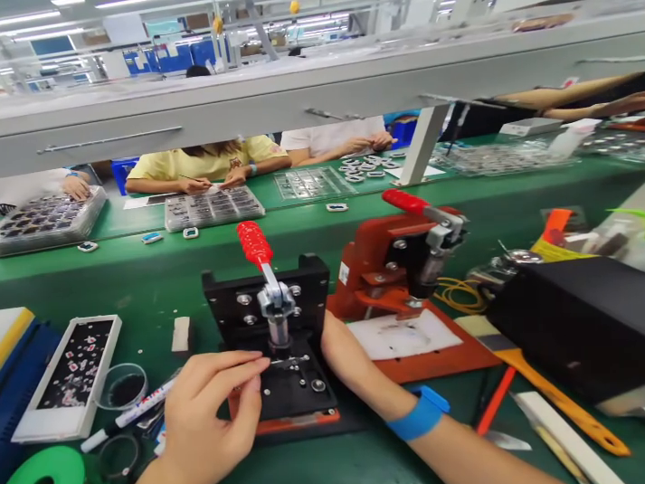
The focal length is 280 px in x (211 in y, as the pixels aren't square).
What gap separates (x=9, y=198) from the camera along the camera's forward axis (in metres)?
0.752

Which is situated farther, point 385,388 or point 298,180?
point 298,180

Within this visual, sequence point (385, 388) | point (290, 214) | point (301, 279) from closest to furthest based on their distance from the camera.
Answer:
point (301, 279)
point (385, 388)
point (290, 214)

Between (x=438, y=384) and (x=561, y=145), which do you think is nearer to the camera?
(x=438, y=384)

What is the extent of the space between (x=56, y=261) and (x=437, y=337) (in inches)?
31.86

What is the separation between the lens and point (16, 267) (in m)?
0.515

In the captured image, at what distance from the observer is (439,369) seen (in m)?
0.415

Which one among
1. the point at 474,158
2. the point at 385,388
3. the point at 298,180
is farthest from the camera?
the point at 474,158

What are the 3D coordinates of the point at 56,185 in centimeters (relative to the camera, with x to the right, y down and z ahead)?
(-102.4, -30.1, 83.7)

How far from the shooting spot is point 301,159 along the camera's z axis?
1.268 meters

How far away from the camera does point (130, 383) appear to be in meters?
0.322

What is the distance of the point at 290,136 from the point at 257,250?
115.9cm

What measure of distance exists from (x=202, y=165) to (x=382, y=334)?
2.920ft

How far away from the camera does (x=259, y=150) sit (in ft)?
3.312

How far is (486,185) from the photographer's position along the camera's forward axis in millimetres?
992

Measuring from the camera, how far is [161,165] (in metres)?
0.907

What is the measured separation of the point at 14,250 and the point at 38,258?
0.087m

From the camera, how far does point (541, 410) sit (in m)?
0.407

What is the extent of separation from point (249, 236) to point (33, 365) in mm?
392

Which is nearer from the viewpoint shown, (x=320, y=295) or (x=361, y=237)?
(x=320, y=295)

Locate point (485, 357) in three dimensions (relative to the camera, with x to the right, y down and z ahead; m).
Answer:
(0.184, 0.186, 0.438)

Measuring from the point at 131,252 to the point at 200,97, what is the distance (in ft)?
1.857

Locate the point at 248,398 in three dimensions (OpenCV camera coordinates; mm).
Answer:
(-64, 183, 245)
